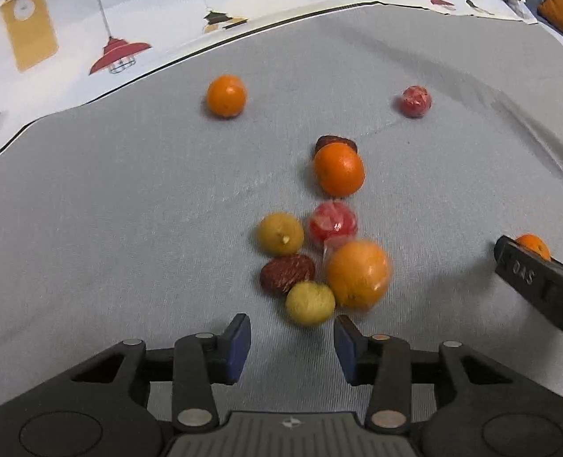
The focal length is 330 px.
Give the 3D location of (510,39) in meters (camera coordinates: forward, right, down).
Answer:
(0.458, 0.453, -0.389)

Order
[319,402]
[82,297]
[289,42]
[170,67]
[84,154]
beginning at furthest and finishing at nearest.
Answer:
[289,42] → [170,67] → [84,154] → [82,297] → [319,402]

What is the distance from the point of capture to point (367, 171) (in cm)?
24.7

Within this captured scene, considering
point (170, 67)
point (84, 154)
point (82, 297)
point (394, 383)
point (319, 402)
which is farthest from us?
point (170, 67)

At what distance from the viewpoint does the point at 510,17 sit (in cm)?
55.2

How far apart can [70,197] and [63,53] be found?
239mm

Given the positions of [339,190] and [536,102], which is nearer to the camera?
[339,190]

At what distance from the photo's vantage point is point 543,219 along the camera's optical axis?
0.754 feet

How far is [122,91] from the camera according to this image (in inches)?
11.53

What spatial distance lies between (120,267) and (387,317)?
173 mm

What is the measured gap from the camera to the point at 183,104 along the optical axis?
0.280m

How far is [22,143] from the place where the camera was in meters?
0.255

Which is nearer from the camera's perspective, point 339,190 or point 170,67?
point 339,190

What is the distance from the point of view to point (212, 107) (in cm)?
26.2

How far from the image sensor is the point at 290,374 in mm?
169

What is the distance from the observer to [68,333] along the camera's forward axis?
0.171 metres

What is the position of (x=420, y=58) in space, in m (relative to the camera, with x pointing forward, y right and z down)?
(0.342, 0.168, -0.212)

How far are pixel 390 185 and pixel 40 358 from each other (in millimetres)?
280

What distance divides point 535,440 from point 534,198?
0.286 metres

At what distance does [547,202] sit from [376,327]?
0.225m

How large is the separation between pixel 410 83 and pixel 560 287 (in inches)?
11.16

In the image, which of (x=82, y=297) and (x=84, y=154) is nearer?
(x=82, y=297)

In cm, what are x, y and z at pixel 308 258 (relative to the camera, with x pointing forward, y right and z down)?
(19.4, 1.6, 1.8)
